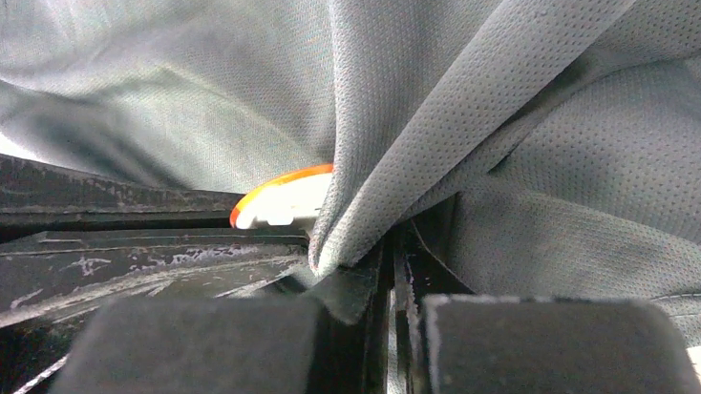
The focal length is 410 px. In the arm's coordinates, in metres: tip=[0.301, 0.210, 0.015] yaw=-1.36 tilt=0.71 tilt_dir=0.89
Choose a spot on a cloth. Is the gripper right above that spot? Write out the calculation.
Cloth: at (550, 76)
Spot straight below the gripper: (395, 220)
Gap right in the image ≈ 0.052 m
Gap up in the image ≈ 0.056 m
Image right, in the arm's axes = (cos(yaw), sin(yaw)) = (cos(-1.36), sin(-1.36)) = (0.209, -0.978)
Image up, in the arm's axes = (-sin(yaw), cos(yaw)) = (0.978, 0.209)
Move = gap right × image right + gap up × image up = 0.052 × (0.209, -0.978) + 0.056 × (0.978, 0.209) = (0.066, -0.039) m
Target = tip + move = (0.301, 0.210) + (0.066, -0.039) = (0.367, 0.171) m
Distance to move = √(0.066² + (-0.039)²) = 0.077 m
Lined up (within 0.02 m)? 0.077 ≥ 0.02, so no
